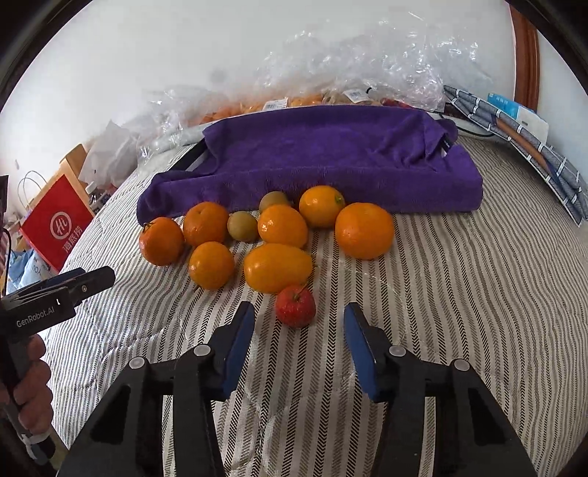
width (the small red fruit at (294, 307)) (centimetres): 2.2
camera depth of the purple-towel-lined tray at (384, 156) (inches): 8.6
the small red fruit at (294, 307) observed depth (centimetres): 11.7
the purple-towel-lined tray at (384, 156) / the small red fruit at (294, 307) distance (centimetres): 19.1
